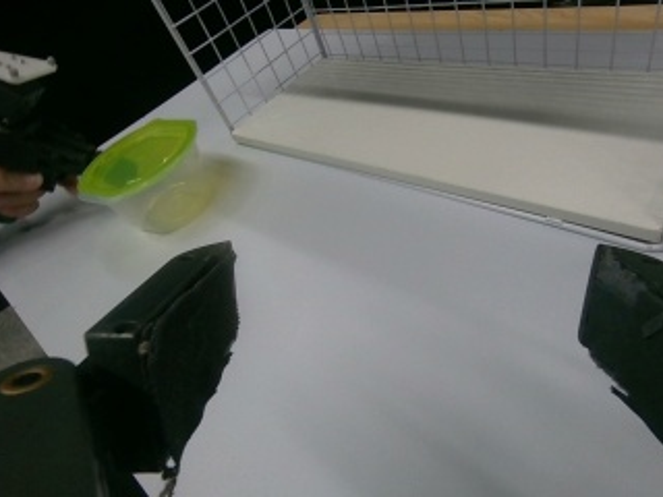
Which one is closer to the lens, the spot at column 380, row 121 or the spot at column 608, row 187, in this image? In the comparison between the spot at column 380, row 121 and the spot at column 608, row 187, the closer to the camera is the spot at column 608, row 187.
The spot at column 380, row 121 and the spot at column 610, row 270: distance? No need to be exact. The vector from the spot at column 380, row 121 to the spot at column 610, row 270 has a length of 0.33 meters.
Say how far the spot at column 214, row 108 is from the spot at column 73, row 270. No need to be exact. The straight-line distance between the spot at column 214, row 108 and the spot at column 73, row 270 is 0.26 meters.
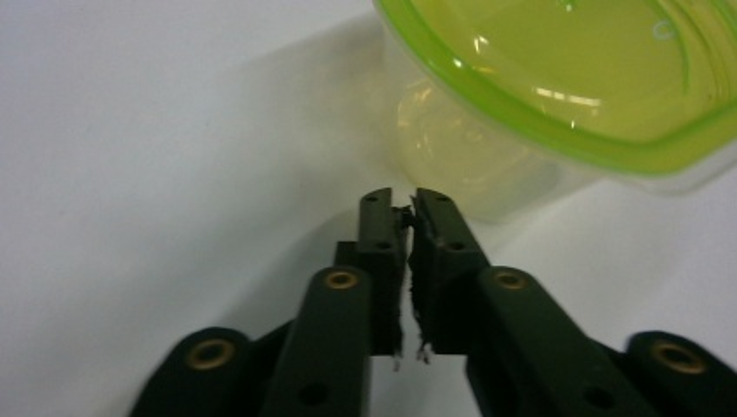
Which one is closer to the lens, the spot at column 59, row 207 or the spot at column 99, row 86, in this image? In the comparison between the spot at column 59, row 207 and the spot at column 99, row 86, the closer to the camera is the spot at column 59, row 207.
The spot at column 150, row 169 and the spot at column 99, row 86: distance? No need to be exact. The vector from the spot at column 150, row 169 to the spot at column 99, row 86 has a length of 0.04 meters.
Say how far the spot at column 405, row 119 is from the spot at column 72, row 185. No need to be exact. The straight-line distance between the spot at column 405, row 119 and the spot at column 72, row 185 is 0.11 meters.
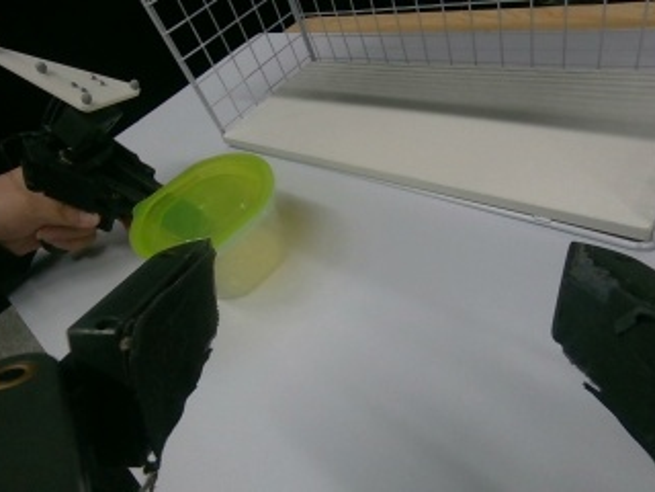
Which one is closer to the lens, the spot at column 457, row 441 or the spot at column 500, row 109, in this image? In the comparison between the spot at column 457, row 441 and the spot at column 500, row 109, the closer to the camera is the spot at column 457, row 441.
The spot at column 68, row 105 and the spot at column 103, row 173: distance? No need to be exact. The vector from the spot at column 68, row 105 to the spot at column 103, row 173 has a length of 0.06 meters.
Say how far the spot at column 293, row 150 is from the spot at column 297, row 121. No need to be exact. The straight-line distance between the spot at column 293, row 150 and the spot at column 297, row 121 is 0.05 meters.
